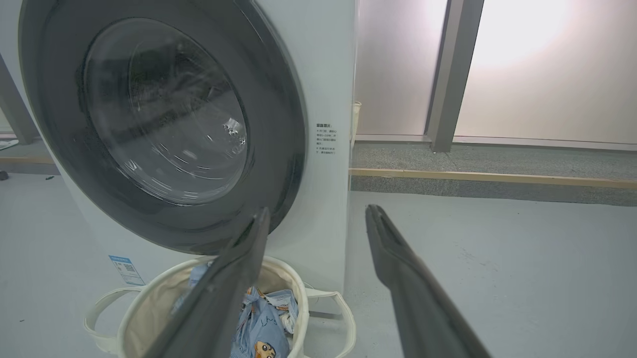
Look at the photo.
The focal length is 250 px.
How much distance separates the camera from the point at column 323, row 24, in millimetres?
Roughly 309 mm from the viewpoint.
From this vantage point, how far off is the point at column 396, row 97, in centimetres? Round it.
Roughly 131 cm from the viewpoint.
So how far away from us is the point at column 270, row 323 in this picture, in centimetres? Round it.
It's 41 cm away.
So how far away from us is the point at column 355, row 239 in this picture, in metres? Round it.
Roughly 0.85 m.
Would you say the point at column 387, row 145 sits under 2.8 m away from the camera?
Yes
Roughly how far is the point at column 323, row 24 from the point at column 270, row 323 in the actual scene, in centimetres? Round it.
About 46 cm apart.
